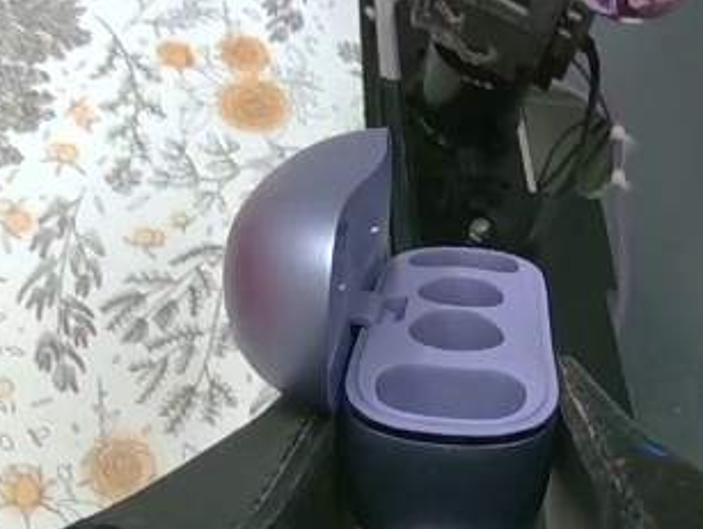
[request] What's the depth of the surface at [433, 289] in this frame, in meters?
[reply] Estimated at 0.139 meters.
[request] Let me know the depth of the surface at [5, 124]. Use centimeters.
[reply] The depth is 48.9 centimeters.
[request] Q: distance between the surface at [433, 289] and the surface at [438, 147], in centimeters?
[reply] My estimate is 38.6 centimeters.
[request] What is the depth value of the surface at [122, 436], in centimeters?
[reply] Roughly 40.6 centimeters.
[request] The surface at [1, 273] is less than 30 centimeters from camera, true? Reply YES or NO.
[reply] NO
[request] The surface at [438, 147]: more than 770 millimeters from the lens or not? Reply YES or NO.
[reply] NO
